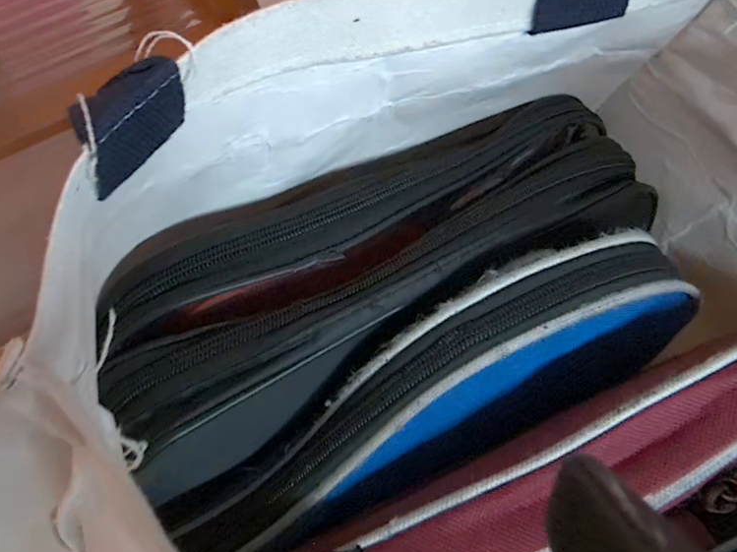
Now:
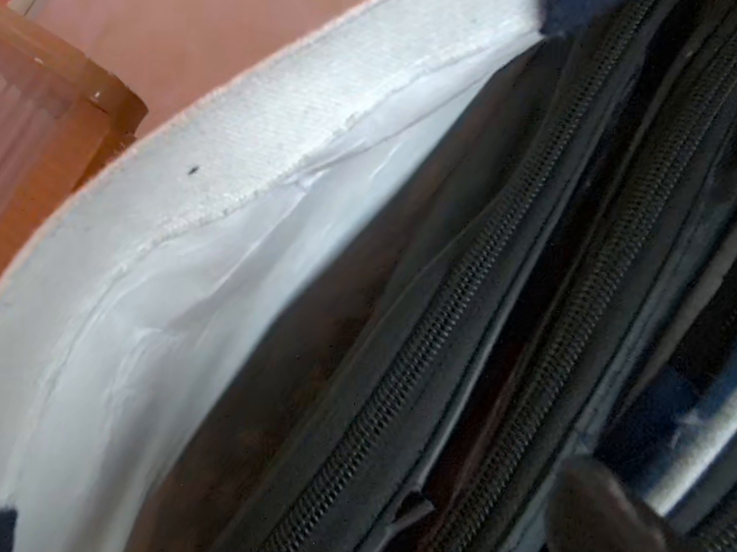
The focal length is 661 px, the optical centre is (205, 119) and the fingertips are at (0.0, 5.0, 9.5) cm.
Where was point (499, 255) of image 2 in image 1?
[436, 175]
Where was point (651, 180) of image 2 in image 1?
[525, 185]
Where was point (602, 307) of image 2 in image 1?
[476, 222]
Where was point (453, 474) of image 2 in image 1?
[361, 256]
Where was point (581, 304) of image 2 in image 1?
[465, 217]
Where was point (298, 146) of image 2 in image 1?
[409, 38]
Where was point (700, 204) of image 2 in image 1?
[546, 207]
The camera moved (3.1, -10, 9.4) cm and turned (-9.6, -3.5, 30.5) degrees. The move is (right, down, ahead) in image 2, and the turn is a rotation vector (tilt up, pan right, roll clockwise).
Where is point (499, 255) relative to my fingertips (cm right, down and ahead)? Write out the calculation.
Same point in image 1: (436, 175)
Lens distortion: small
Corrected for the turn = (436, 175) rotated by (9.6, 3.5, -30.5) degrees = (451, -72)
Shift in y = -72 - 255 = -327 px
Pixels from centre = -72 - 119 = -191 px
Depth = (focal length * move down - pixels from centre * move ahead) / shift = (661 * (-10) - (-191) * 9.4) / (-327) = (-6610 - (-1795.4)) / (-327) = -4814.6 / (-327) = 14.7 cm
Right of the camera ≈ 6.6 cm
Down from the camera ≈ 2.8 cm
From the fingertips = (right, down, depth) - fingertips = (6.6, 2.8, 14.7) - (0.0, 5.0, 9.5) = (6.6, -2.2, 5.2) cm
Is that point where the fingertips would close? no
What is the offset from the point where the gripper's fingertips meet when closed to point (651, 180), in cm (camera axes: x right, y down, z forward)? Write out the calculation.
Same point in image 1: (525, 185)
Lens distortion: small
Corrected for the turn = (525, 185) rotated by (9.6, 3.5, -30.5) degrees = (540, -112)
Shift in y = -112 - 180 = -292 px
Pixels from centre = -112 - 119 = -231 px
Depth = (focal length * move down - pixels from centre * move ahead) / shift = (661 * (-10) - (-231) * 9.4) / (-292) = (-6610 - (-2171.4)) / (-292) = -4438.6 / (-292) = 15.2 cm
Right of the camera = (x - centre x) * depth / focal length = (651 - 205) * 15.2 / 661 = 10.3 cm
Down from the camera = (y - centre y) * depth / focal length = (180 - 119) * 15.2 / 661 = 1.4 cm
From the fingertips = (right, down, depth) - fingertips = (10.3, 1.4, 15.2) - (0.0, 5.0, 9.5) = (10.3, -3.6, 5.7) cm
Is that point where the fingertips would close? no
